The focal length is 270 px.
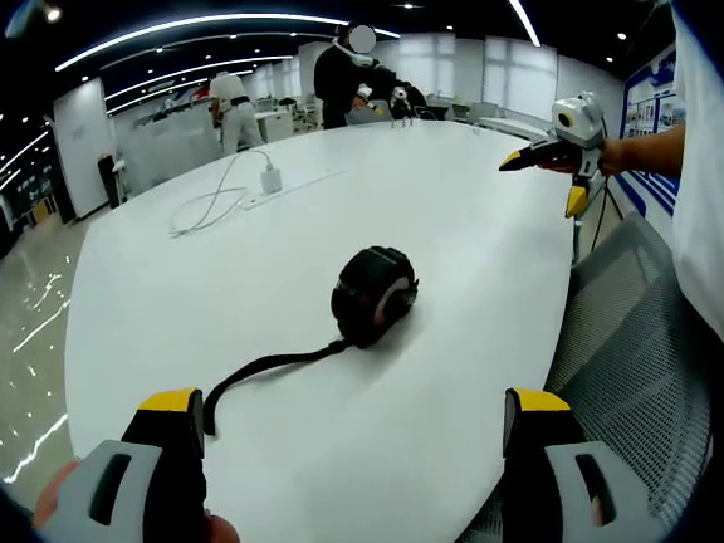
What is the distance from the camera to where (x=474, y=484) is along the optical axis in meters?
0.15

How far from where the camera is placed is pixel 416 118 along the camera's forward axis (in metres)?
1.76

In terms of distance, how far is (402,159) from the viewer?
77.1 cm

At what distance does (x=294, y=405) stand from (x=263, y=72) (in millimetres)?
7636

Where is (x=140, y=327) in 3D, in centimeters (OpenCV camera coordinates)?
(-29.9, 7.5, 26.1)

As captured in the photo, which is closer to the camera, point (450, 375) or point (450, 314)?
point (450, 375)

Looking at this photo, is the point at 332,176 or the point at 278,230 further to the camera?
the point at 332,176

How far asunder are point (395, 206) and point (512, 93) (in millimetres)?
5670

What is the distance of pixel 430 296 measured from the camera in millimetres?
311

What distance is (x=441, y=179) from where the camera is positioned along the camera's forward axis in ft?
2.09

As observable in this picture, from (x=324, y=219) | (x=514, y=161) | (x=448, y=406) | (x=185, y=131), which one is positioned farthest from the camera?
(x=185, y=131)

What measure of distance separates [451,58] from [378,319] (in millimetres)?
6310

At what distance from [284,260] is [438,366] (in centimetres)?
24.7

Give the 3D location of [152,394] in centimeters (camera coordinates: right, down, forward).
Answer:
(-22.4, 13.1, 19.6)

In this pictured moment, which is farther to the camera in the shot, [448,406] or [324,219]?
[324,219]

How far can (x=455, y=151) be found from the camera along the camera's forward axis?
0.90 metres

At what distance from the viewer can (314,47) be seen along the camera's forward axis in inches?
181.10

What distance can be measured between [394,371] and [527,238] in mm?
361

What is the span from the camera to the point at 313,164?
0.73 m

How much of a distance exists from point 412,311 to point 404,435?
0.462ft

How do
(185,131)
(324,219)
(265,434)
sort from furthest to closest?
(185,131)
(324,219)
(265,434)

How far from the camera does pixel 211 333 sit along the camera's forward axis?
265 mm

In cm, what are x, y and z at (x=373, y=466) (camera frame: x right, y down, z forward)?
(0.9, 15.2, 16.7)
